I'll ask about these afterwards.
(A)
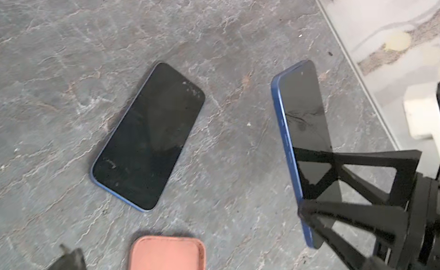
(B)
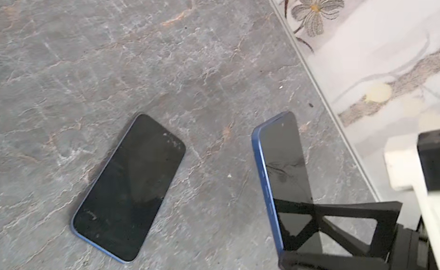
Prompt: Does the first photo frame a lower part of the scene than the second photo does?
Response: Yes.

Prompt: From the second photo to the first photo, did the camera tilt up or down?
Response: Down.

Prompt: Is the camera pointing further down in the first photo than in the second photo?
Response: Yes.

